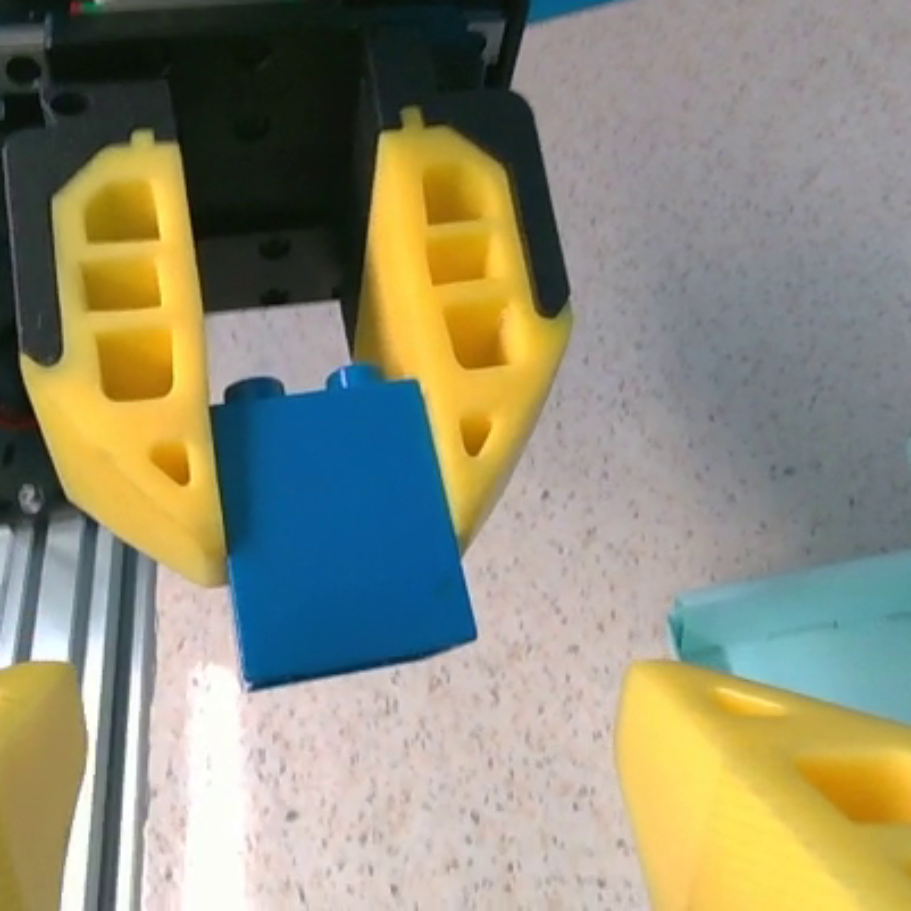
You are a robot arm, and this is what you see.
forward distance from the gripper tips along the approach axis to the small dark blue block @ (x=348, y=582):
2.6 cm.
